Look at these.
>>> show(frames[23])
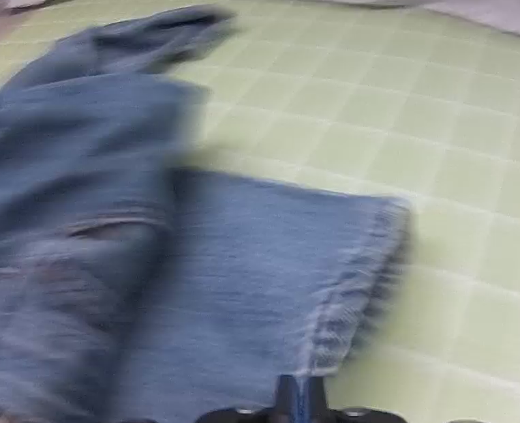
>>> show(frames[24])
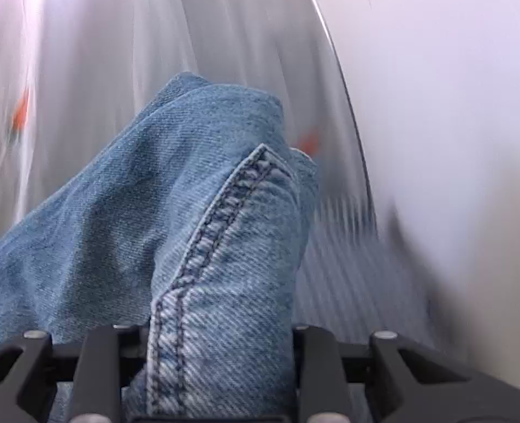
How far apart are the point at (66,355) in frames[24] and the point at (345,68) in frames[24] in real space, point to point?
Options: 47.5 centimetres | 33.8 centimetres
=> 47.5 centimetres
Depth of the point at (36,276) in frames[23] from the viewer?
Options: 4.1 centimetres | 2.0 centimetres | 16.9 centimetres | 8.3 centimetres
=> 16.9 centimetres
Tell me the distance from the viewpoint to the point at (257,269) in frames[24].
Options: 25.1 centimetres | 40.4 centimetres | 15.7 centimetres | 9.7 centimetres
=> 9.7 centimetres
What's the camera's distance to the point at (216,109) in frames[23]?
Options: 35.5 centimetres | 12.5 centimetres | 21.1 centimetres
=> 35.5 centimetres
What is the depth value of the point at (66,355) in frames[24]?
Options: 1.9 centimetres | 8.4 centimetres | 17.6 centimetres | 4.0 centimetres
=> 8.4 centimetres
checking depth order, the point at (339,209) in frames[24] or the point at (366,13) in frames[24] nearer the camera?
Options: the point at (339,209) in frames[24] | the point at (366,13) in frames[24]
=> the point at (366,13) in frames[24]
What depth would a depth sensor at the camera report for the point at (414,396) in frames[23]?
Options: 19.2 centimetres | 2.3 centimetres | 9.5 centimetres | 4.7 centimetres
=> 19.2 centimetres
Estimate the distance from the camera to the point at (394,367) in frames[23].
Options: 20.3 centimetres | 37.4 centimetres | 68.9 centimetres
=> 20.3 centimetres
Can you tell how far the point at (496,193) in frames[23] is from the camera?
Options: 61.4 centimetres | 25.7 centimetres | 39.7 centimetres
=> 25.7 centimetres
